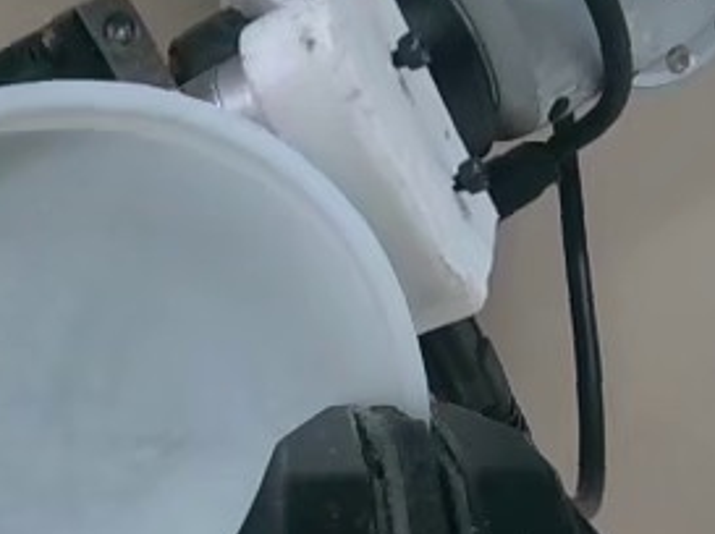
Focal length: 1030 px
Question: Give me the depth of pixel (1, 226). (Unit: cm)
Answer: 9.6

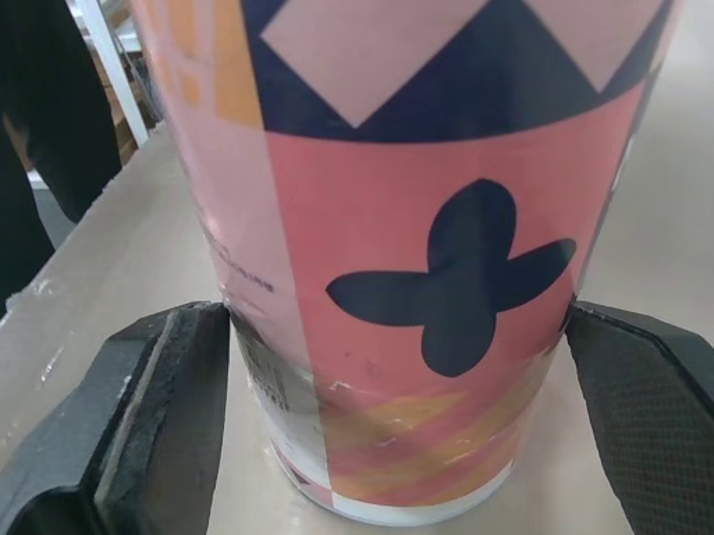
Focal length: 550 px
Question: Give me the depth of pixel (221, 378). (Unit: cm)
Answer: 9.3

